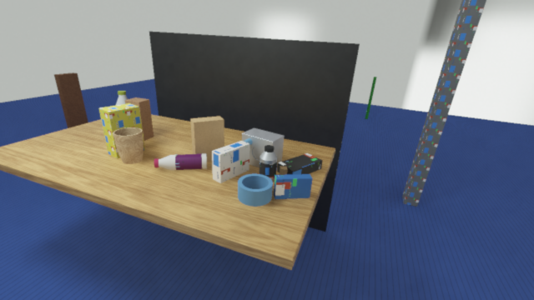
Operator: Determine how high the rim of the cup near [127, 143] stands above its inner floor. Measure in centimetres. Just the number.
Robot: 10.6
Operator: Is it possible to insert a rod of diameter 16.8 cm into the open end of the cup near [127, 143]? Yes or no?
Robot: No.
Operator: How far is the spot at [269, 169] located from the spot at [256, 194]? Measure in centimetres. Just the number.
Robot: 13.4
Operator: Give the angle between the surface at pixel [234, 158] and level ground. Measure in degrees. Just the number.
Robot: 90
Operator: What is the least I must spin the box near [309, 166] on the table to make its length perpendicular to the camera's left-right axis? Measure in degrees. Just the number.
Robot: 49
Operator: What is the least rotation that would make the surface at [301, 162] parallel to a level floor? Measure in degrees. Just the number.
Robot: 0
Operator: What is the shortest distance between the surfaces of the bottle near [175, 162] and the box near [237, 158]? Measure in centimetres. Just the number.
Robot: 5.6
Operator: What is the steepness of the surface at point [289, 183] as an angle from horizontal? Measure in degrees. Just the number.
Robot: 89
